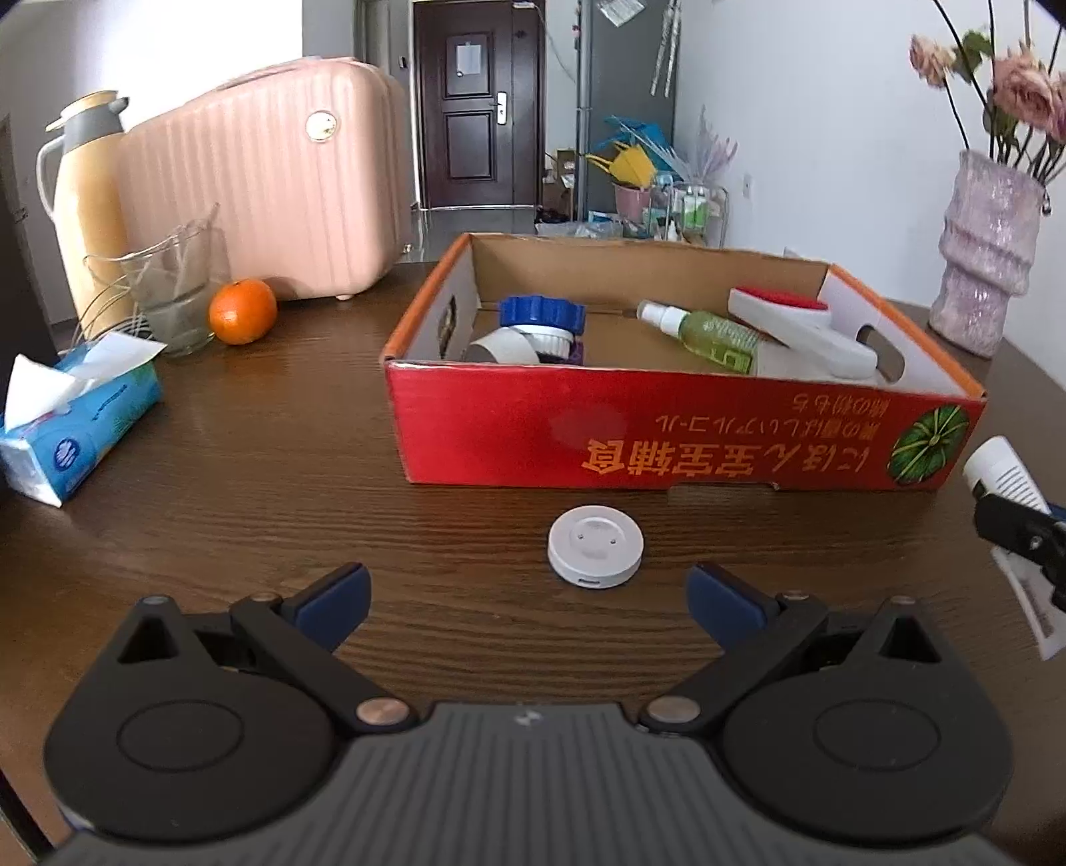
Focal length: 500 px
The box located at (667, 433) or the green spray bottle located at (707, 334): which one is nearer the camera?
the box
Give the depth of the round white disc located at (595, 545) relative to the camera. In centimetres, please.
20.7 cm
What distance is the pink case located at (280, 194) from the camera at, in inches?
14.6 in
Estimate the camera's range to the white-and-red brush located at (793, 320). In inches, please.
10.0 in
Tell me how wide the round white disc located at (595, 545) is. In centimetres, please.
4.1 cm
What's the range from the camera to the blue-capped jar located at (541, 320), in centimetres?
29.1 cm
